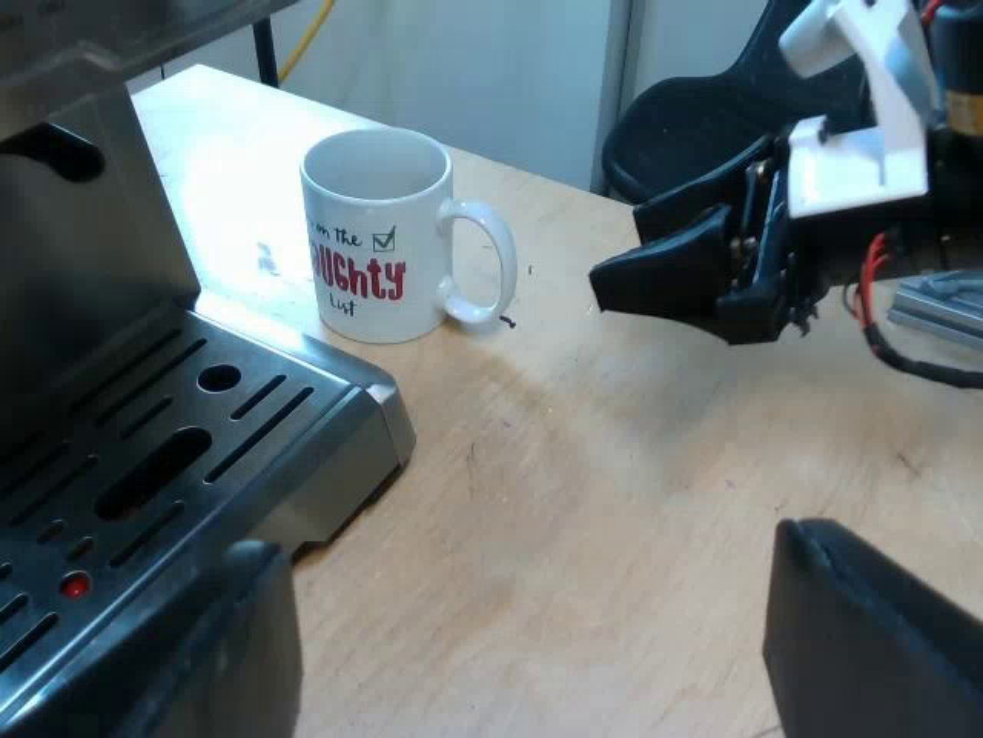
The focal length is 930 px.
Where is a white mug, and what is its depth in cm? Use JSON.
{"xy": [380, 206], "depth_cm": 46.9}
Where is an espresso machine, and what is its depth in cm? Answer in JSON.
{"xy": [189, 442], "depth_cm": 39.8}
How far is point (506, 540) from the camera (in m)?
0.431
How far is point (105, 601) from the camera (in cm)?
33.2
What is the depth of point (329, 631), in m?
0.392
